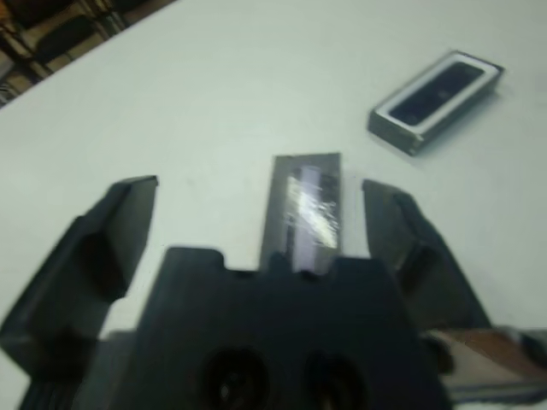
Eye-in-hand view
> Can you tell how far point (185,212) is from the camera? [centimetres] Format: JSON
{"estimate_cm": 23.6}
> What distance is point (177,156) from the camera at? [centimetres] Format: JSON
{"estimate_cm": 28.1}
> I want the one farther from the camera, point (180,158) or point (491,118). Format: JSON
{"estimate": "point (180,158)"}
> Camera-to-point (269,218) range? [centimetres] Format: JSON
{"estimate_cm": 18.2}
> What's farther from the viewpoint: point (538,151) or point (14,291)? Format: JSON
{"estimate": "point (14,291)"}
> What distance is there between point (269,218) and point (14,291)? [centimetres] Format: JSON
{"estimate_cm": 27.0}
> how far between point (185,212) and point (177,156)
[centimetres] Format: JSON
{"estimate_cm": 7.8}
